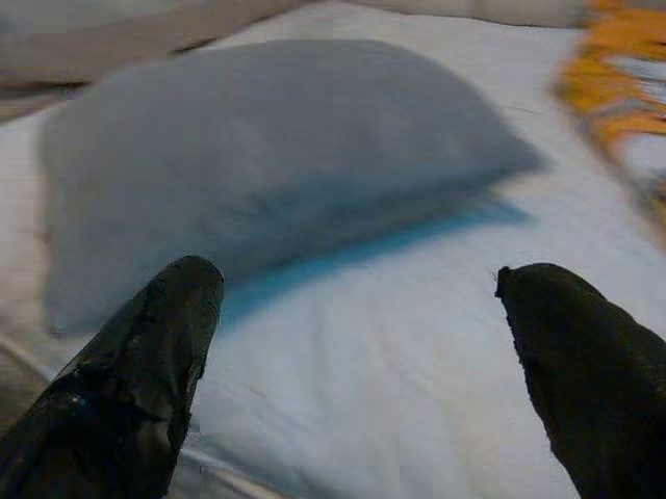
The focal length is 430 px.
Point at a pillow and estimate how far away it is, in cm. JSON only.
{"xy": [253, 158], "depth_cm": 28.3}
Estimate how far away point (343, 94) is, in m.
0.336
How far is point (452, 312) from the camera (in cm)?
33.6
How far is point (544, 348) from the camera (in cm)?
8.4
